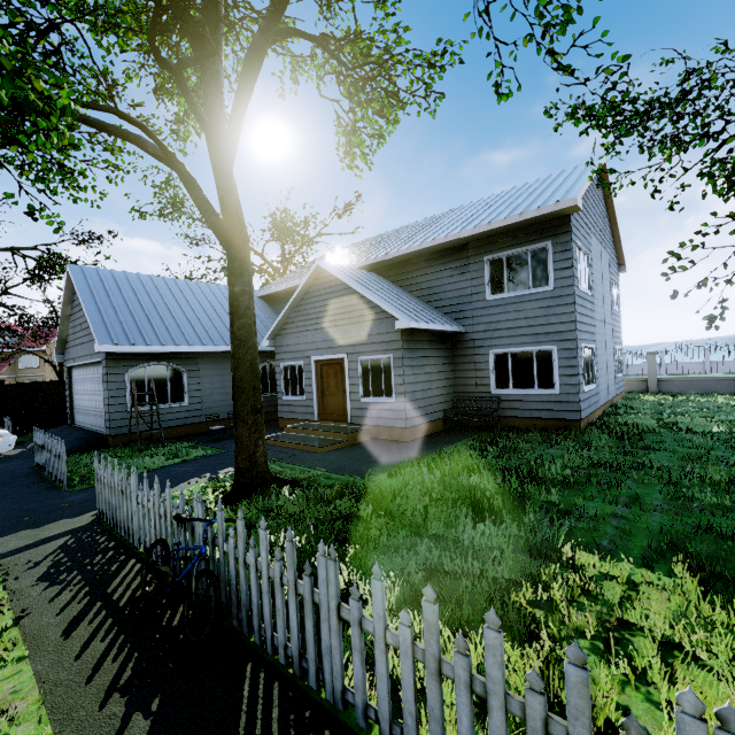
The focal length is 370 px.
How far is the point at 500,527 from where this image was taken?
15.6 feet

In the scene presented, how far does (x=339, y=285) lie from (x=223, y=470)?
21.5ft

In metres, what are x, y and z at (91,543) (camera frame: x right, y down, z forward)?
(-4.05, 2.59, 5.39)

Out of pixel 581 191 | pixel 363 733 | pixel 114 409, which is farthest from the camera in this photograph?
pixel 114 409

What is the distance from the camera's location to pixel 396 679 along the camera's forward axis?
2.69 meters

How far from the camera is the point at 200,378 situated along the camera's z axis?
14.3 m

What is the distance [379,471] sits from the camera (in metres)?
7.82

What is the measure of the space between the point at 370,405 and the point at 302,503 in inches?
216

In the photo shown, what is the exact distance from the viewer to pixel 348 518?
17.5 feet

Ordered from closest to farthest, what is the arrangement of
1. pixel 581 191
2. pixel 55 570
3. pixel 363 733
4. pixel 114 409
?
1. pixel 363 733
2. pixel 55 570
3. pixel 581 191
4. pixel 114 409

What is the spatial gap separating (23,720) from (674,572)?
5.73 metres

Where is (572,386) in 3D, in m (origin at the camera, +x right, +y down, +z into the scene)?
(5.76, 0.53, 10.33)

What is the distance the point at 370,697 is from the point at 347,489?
3981 mm

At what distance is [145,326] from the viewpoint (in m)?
13.1

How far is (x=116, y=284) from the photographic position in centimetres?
1419

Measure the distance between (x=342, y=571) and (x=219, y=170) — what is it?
7.09 meters

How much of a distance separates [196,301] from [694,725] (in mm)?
17546

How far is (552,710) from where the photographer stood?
244cm

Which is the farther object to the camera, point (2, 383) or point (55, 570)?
point (2, 383)

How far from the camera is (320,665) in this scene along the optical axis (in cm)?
291

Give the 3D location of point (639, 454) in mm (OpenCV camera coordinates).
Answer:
(5855, 1869, 7922)

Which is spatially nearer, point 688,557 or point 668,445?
point 688,557

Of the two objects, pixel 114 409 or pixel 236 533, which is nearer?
pixel 236 533
